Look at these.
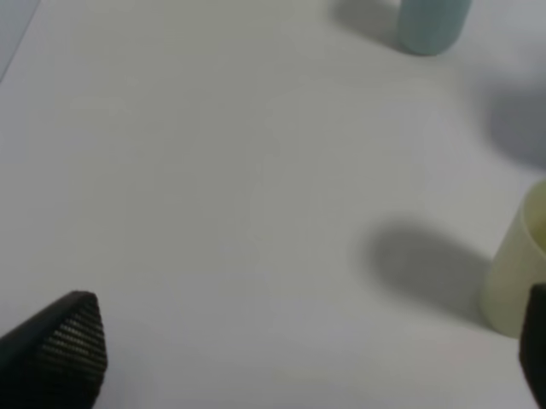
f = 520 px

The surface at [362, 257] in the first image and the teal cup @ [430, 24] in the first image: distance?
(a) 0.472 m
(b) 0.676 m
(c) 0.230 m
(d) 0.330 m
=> (c) 0.230 m
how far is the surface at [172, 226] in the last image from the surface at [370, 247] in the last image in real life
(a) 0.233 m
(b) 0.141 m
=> (b) 0.141 m
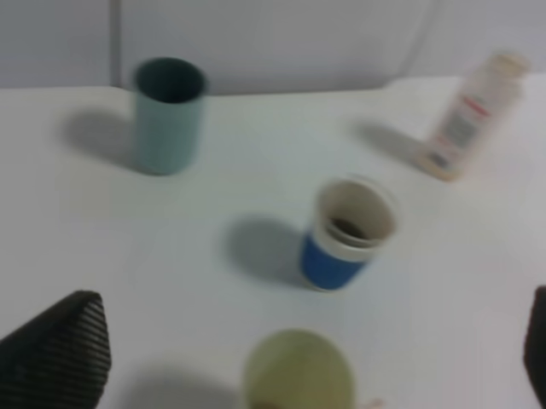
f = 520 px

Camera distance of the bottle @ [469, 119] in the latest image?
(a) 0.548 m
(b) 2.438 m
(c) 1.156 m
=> (a) 0.548 m
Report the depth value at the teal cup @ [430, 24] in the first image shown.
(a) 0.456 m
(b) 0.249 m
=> (a) 0.456 m
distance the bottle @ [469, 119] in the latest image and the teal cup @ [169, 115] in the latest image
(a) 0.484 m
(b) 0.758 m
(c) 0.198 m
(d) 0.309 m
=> (d) 0.309 m
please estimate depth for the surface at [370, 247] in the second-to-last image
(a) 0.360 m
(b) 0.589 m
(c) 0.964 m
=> (a) 0.360 m
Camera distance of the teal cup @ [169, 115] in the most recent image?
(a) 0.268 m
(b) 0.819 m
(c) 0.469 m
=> (c) 0.469 m
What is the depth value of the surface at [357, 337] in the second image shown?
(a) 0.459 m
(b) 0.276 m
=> (a) 0.459 m
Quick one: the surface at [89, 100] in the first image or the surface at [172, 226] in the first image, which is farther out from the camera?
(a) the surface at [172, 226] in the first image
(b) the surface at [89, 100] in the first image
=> (b) the surface at [89, 100] in the first image
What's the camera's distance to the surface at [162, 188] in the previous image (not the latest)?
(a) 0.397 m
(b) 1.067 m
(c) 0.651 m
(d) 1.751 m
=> (a) 0.397 m
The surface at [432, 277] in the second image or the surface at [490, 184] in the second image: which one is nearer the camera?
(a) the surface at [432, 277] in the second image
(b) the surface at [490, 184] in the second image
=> (a) the surface at [432, 277] in the second image
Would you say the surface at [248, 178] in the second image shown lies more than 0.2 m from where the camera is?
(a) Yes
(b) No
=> (a) Yes
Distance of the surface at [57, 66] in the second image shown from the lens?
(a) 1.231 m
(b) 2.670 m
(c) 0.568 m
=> (c) 0.568 m
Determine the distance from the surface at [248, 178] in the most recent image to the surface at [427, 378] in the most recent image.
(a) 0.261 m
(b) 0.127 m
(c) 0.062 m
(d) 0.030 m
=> (a) 0.261 m
